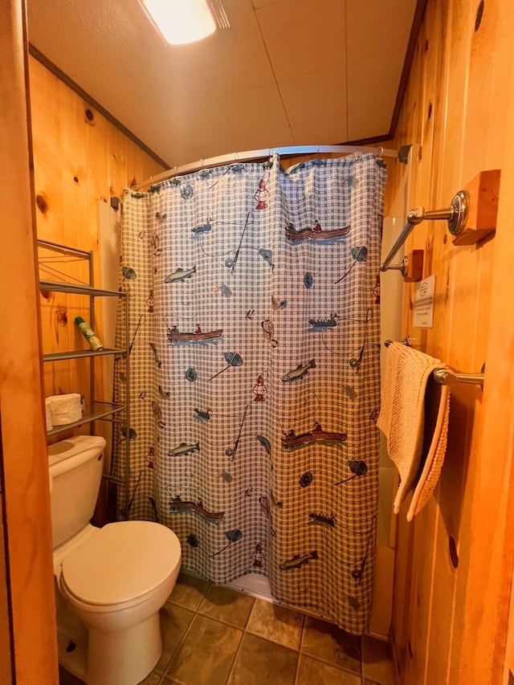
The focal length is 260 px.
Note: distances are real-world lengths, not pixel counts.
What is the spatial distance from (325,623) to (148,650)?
29.4 inches

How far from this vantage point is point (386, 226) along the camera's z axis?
1253 mm

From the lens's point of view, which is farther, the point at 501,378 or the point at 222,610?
the point at 222,610

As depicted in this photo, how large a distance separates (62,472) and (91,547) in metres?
0.35

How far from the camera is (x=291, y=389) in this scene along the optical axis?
3.61 ft

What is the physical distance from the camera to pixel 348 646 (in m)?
1.10

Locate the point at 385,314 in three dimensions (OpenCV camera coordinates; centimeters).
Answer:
(62, -14, 127)

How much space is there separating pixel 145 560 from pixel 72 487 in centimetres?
43

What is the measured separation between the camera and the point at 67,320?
132 cm

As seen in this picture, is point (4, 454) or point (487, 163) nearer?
point (4, 454)

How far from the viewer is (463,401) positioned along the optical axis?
562 millimetres

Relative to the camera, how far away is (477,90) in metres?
0.52

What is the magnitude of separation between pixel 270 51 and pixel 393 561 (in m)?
2.17

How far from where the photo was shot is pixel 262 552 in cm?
131

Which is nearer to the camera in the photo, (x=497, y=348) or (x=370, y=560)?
(x=497, y=348)

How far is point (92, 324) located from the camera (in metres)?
1.43

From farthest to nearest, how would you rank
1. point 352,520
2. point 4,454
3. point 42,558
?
point 352,520 > point 42,558 > point 4,454

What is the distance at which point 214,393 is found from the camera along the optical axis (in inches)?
48.7

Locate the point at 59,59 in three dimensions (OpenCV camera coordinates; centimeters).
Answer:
(-85, -122, 114)

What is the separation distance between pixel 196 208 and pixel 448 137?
976mm

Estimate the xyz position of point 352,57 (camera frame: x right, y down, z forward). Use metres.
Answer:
(0.40, -1.19, 1.11)

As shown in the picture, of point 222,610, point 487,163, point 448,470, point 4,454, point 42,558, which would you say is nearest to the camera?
point 4,454

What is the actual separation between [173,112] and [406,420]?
177cm
